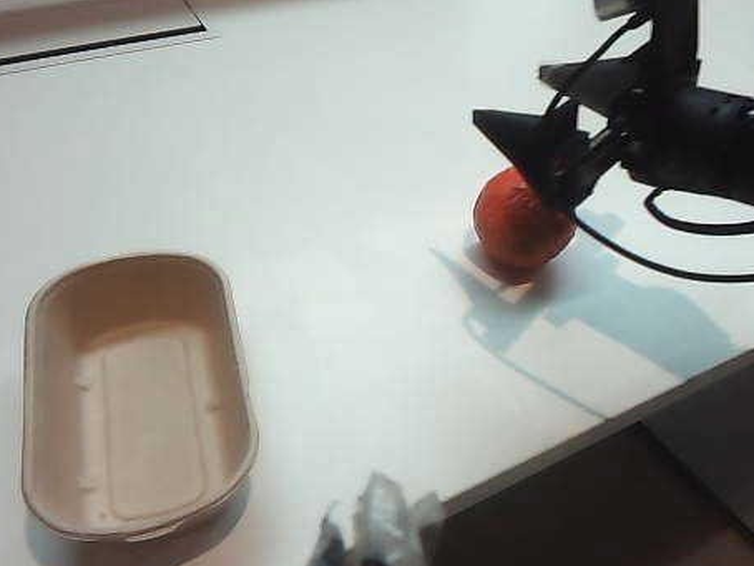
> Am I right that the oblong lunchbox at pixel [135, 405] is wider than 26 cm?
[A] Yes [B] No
B
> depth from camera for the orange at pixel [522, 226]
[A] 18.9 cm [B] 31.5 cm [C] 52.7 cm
C
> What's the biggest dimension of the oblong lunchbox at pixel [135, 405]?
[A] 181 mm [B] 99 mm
A
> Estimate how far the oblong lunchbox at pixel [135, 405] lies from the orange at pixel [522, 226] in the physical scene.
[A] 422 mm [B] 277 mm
B
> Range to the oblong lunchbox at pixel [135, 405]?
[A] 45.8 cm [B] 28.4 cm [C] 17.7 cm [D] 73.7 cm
A
